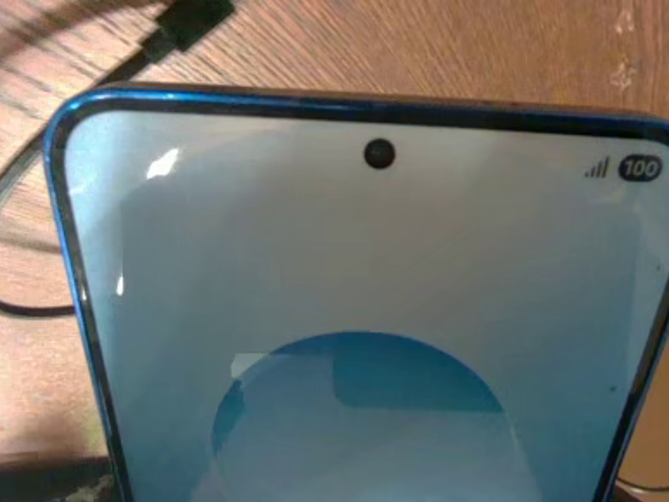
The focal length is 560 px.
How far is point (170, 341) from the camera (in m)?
0.077
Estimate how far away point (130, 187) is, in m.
0.068
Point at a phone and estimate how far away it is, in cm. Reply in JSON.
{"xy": [379, 276], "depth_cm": 7.2}
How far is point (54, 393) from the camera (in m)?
0.324
